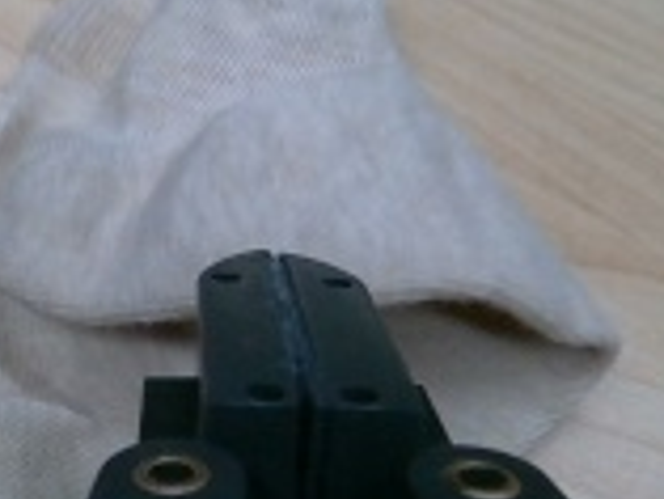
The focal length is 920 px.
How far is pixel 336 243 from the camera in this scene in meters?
0.114

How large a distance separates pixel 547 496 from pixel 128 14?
118mm

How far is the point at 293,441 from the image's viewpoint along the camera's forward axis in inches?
2.98

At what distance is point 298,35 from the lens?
15.9 cm

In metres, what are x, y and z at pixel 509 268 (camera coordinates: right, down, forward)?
(0.022, 0.003, 0.123)

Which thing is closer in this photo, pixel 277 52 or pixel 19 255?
pixel 19 255

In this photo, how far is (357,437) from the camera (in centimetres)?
7.5

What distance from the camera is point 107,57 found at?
151 millimetres

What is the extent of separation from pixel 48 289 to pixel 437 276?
0.154ft

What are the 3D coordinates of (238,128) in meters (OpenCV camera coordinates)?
(-0.012, -0.016, 0.120)

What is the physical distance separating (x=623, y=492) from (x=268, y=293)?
7.1 cm

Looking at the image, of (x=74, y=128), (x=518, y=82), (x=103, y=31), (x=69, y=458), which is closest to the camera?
(x=69, y=458)

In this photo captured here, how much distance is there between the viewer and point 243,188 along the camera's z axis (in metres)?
0.115

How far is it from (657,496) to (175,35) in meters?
0.100

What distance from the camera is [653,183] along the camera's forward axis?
17.1 cm

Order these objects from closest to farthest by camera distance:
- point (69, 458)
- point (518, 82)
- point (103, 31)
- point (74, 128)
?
point (69, 458), point (74, 128), point (103, 31), point (518, 82)

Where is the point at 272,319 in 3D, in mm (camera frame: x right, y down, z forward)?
(-6, 7, 88)

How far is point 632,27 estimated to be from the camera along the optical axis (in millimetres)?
193

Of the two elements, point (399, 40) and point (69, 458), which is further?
point (399, 40)

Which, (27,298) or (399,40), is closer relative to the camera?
(27,298)

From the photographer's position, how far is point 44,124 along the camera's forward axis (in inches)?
5.50

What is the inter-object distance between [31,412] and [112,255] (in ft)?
0.069

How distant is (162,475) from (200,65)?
8.4cm
